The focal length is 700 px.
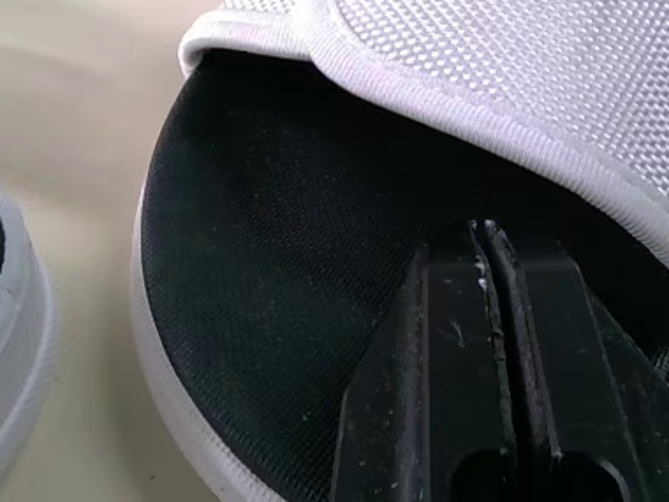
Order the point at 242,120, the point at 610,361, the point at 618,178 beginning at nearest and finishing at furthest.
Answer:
the point at 610,361, the point at 618,178, the point at 242,120

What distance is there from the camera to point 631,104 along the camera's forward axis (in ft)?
0.31

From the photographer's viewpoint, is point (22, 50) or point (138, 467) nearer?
point (138, 467)

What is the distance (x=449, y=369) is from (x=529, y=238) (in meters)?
0.02

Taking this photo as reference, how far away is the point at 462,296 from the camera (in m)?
0.07

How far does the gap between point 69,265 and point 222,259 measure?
24mm

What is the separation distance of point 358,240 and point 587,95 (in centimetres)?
4.0

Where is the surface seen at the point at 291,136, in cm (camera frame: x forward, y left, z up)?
(12.1, 0.7, 2.0)

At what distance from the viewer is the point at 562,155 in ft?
0.29

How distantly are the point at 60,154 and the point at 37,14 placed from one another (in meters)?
0.06

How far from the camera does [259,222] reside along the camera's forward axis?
0.362ft

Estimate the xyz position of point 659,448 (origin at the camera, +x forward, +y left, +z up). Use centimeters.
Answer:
(5.7, -2.7, -1.7)

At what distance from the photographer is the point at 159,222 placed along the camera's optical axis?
10.9cm

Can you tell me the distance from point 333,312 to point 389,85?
0.107 ft

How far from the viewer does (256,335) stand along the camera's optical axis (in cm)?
9.9

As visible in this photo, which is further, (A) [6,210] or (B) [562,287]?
(A) [6,210]

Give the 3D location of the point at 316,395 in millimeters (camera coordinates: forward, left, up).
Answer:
(94, 2, -19)

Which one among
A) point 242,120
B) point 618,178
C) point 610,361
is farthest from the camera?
point 242,120

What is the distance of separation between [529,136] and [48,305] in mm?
71

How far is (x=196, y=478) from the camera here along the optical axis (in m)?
0.10

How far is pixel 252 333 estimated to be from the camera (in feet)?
0.33

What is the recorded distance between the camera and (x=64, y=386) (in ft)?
0.34

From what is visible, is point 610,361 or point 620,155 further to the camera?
point 620,155
